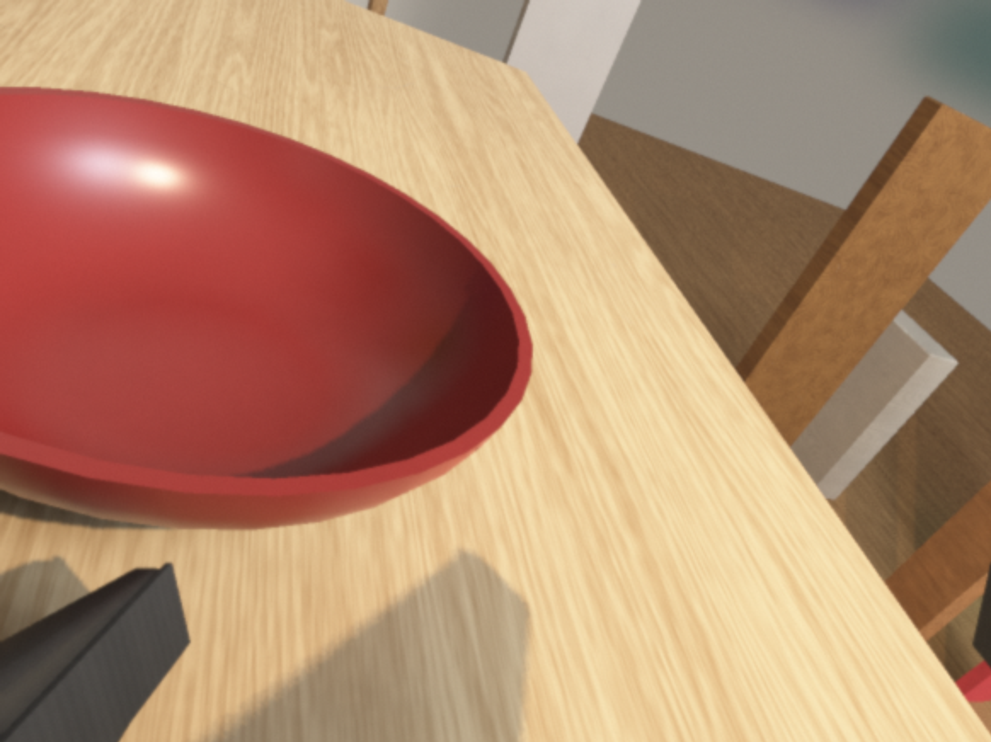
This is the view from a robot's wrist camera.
Query: Specify the displacement of the fingertips to the bowl at 230,322, resolved along the gripper's left-right, up-down and forward-back axes. A rough figure will do.
Result: left 8 centimetres, up 2 centimetres, forward 8 centimetres
Query: The surface at 933,707, left of the hand or right of it?
Result: right
Query: how far left right up down to get on the surface at 721,627
A rough figure will do.
Result: right 3 centimetres, down 4 centimetres
Query: Is the fingertip distance to the surface at 603,424 shorter than 19 centimetres?
Result: yes
Query: After going 3 centimetres forward, am I still short of the surface at 721,627?
Result: yes
Query: How much distance separates the camera from the surface at 933,707? A rough figure will do.
Result: 16 centimetres
